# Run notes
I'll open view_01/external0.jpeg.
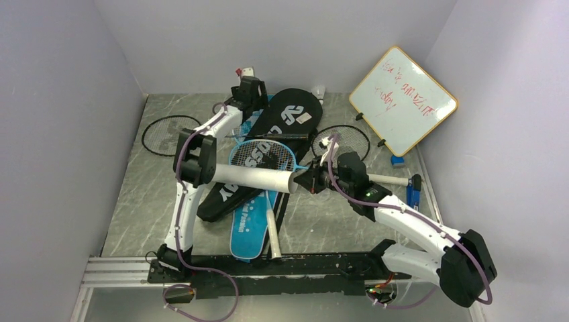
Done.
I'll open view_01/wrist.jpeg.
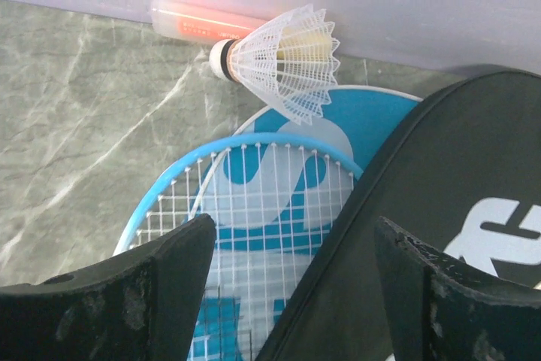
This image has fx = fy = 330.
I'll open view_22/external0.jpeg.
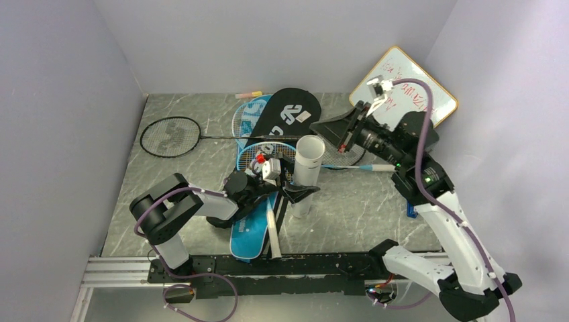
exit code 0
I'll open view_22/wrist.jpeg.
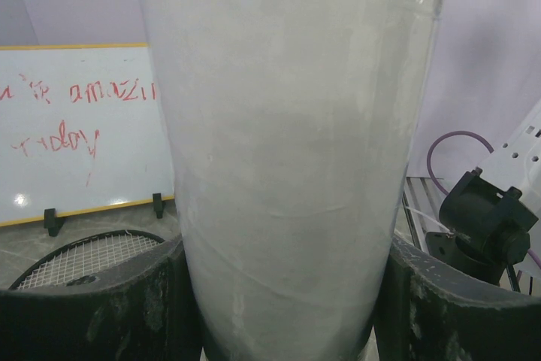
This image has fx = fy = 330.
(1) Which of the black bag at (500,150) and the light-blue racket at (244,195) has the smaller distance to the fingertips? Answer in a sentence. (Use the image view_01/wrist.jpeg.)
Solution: Given the black bag at (500,150) and the light-blue racket at (244,195), the closer one to the gripper is the light-blue racket.
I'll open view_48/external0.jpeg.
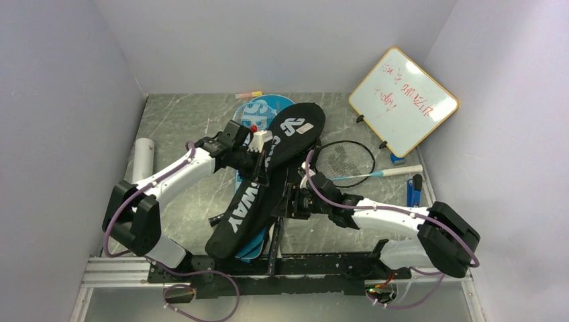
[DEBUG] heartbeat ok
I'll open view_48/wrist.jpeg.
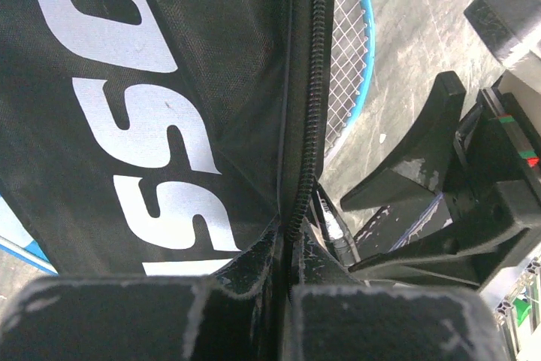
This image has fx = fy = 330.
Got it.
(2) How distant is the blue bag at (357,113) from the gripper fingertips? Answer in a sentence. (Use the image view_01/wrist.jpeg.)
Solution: The Euclidean distance from the gripper fingertips to the blue bag at (357,113) is 101 mm.
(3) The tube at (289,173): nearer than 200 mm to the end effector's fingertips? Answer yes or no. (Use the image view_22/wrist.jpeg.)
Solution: yes
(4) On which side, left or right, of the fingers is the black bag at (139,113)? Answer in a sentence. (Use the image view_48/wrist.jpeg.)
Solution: Horizontally, the black bag at (139,113) is offset from the gripper to the left.
